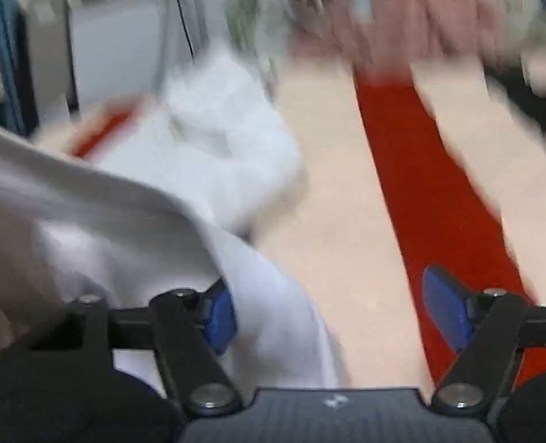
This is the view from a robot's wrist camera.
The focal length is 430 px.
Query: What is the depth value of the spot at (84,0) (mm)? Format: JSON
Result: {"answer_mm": 1540}
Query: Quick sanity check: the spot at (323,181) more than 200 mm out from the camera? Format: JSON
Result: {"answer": true}
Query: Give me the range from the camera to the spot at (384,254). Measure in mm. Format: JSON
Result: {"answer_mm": 313}
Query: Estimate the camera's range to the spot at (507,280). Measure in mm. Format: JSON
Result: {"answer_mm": 270}
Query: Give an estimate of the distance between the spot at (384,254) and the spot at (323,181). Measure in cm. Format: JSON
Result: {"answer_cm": 11.1}
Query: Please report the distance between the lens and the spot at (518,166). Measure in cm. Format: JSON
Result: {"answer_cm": 37.2}
